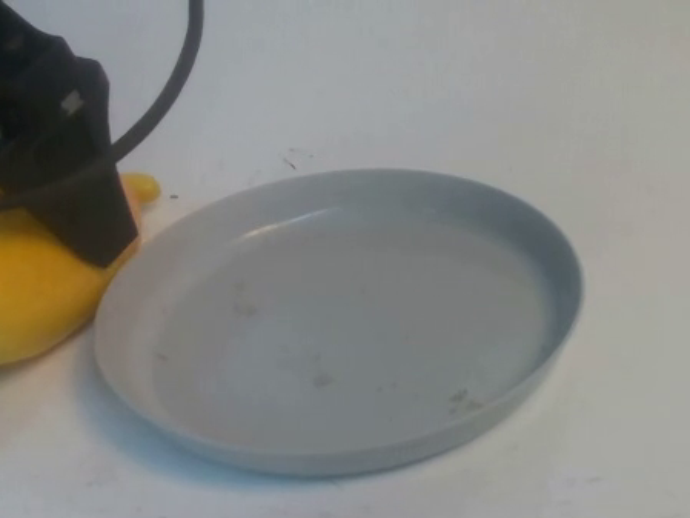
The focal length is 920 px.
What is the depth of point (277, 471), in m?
0.299
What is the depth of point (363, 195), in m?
0.420
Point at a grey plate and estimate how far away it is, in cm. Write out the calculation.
Location: (343, 323)
Endpoints: (99, 370), (582, 278)
Span in the image = √((582 - 99)² + (370 - 278)²) = 492 px
True span ≈ 18.1 cm
Distance from the camera = focal length · true span / span in the image = 920 · 18.1 / 492 = 33.8 cm
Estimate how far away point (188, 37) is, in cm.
58.0
